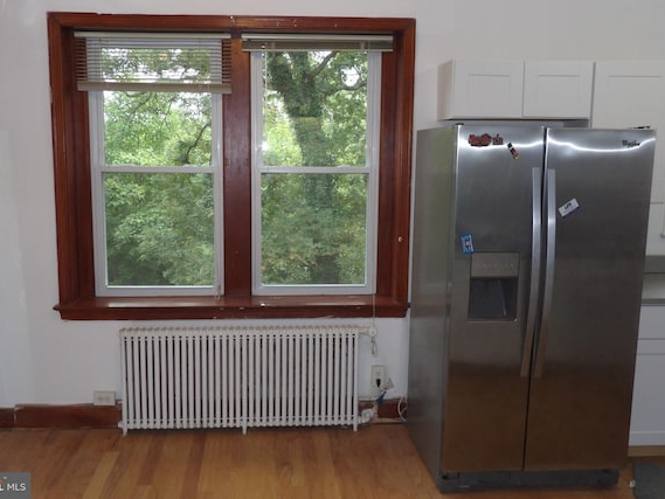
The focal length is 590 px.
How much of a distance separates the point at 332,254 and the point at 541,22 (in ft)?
5.57

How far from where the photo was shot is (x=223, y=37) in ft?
10.3

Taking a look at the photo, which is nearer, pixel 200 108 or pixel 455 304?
pixel 455 304

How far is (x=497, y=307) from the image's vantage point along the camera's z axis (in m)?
2.72

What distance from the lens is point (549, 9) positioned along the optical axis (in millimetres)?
3184

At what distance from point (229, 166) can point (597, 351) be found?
2100 mm

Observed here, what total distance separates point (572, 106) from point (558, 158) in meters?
0.56

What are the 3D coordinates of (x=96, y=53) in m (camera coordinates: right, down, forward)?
(-1.27, -1.06, 3.18)

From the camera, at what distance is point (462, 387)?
2726 mm

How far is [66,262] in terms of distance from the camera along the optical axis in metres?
3.20

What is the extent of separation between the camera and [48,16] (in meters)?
3.01

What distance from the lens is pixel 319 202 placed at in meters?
3.44

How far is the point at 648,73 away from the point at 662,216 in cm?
79

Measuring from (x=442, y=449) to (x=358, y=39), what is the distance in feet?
7.00

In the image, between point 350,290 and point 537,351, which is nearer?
point 537,351

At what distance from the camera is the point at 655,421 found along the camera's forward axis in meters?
3.02

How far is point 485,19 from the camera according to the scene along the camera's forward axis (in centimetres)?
319

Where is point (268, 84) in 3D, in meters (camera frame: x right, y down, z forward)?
(-0.36, -0.92, 3.31)

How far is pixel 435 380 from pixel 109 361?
1810 mm

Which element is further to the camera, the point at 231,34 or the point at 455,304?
the point at 231,34

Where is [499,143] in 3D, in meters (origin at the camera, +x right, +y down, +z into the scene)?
(0.72, -0.46, 2.56)
